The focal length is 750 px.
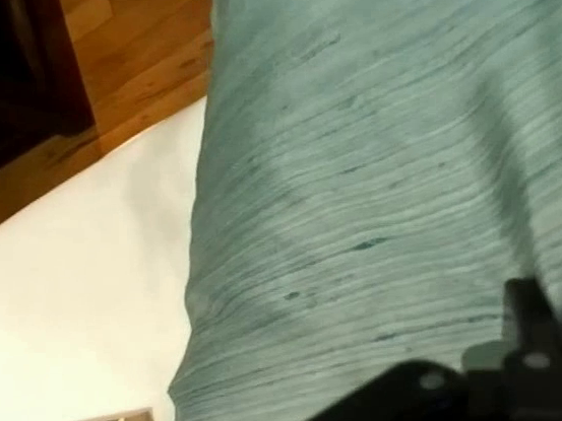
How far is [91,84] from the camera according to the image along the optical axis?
4.732 feet

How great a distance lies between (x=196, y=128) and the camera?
677mm

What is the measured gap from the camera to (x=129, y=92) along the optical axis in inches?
54.69

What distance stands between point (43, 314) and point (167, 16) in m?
0.725

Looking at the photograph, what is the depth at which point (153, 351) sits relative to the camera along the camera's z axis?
2.253ft

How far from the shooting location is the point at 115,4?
141.7cm

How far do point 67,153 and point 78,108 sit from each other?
93mm

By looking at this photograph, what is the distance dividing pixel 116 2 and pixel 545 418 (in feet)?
4.638

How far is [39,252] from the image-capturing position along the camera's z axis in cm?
77.3

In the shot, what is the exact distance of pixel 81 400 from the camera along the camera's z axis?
0.730 m

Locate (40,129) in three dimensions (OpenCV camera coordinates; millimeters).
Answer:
(-400, -136, 1369)

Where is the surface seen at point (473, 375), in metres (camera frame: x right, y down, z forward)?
(0.034, 0.029, 0.126)

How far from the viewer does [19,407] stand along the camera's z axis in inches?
30.51

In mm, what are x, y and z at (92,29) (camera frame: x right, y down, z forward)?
(-330, -324, 1448)

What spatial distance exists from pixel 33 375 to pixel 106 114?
2.414 feet

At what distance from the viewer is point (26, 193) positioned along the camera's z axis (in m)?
1.514
